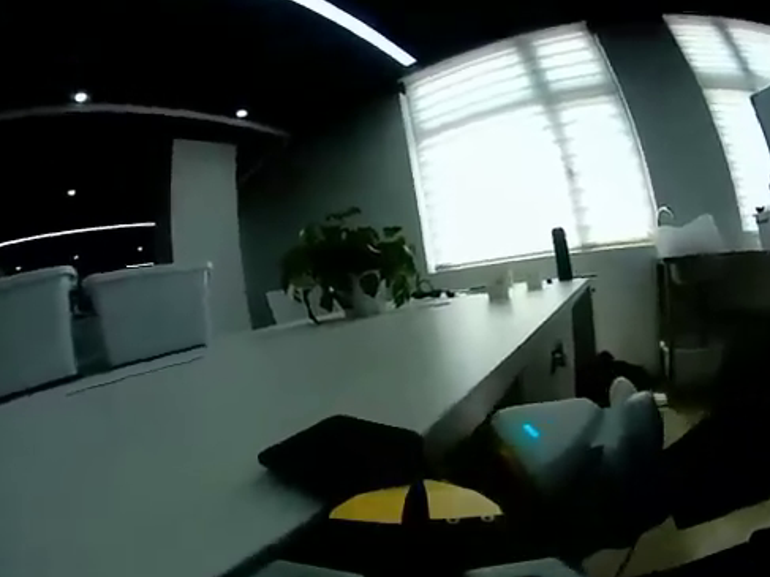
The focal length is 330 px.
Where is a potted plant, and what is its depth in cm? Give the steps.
Location: (343, 260)
Edge pixels: (281, 284), (409, 246)
Apparent span = sqrt((409 - 281)**2 + (284 - 246)**2) = 134 px
True span ~ 39.6 cm
Depth = focal length * true span / apparent span = 330 * 39.6 / 134 = 97.5 cm
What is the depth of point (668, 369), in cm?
145.8
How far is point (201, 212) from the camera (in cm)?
251.2
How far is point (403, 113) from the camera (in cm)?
245.8
